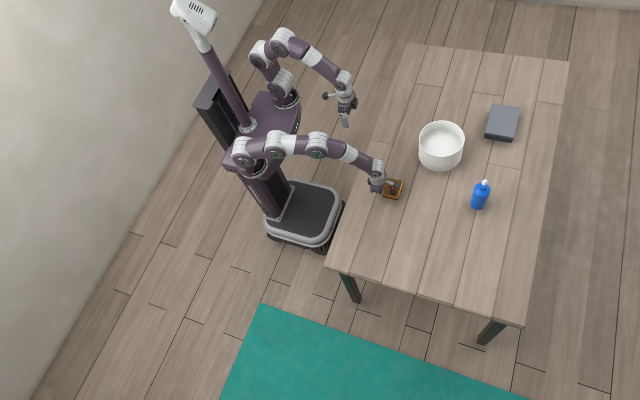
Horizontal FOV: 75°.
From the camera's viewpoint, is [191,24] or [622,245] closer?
[191,24]

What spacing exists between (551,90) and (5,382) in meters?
3.443

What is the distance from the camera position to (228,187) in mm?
3101

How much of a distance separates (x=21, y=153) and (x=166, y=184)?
1084 millimetres

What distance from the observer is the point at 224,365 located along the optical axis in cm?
251.1

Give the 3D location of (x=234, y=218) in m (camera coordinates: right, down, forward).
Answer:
(-0.612, 0.132, 2.969)

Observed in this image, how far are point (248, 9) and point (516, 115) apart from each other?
2806 millimetres

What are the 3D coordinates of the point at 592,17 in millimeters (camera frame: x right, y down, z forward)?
(2096, -1404, 3192)

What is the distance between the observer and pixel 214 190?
311.3 cm

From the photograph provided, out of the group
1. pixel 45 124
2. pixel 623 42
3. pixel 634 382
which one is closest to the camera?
pixel 634 382

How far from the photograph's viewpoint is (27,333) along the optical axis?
2517 mm

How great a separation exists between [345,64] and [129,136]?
1.773 m

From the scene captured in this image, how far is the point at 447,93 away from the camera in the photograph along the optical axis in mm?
2161

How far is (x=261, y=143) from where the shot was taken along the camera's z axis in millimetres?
1623

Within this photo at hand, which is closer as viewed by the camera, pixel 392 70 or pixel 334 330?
pixel 334 330

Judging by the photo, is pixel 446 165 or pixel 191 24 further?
pixel 446 165

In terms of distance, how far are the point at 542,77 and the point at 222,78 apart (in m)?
1.586

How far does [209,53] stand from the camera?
1505 mm

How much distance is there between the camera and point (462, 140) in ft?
6.288

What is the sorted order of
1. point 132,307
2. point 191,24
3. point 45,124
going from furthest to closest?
point 132,307
point 45,124
point 191,24

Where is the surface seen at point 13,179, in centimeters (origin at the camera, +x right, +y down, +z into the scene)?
(-164.0, -11.0, 222.1)

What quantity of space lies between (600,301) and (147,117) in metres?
3.106

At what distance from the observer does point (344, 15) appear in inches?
146.44
